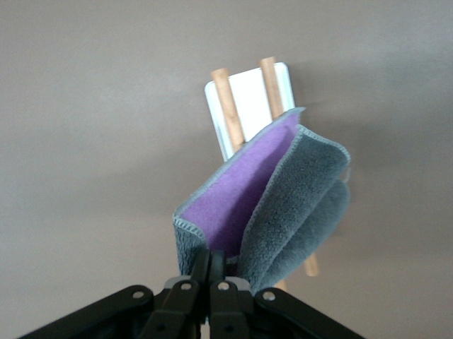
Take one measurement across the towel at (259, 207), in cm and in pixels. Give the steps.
Actual span ≈ 8.3 cm
Edge pixels: (221, 166), (305, 256)
Span in the image = √((305 − 221)² + (256 − 166)²) = 123 px
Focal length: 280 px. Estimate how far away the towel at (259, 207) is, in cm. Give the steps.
Depth = focal length × actual span / span in the image = 280 × 8.3 / 123 = 18.9 cm
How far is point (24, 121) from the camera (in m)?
0.394
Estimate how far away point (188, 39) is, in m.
0.345
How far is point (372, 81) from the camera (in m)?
0.339
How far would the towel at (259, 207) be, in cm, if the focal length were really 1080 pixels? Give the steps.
Depth = focal length × actual span / span in the image = 1080 × 8.3 / 123 = 72.9 cm
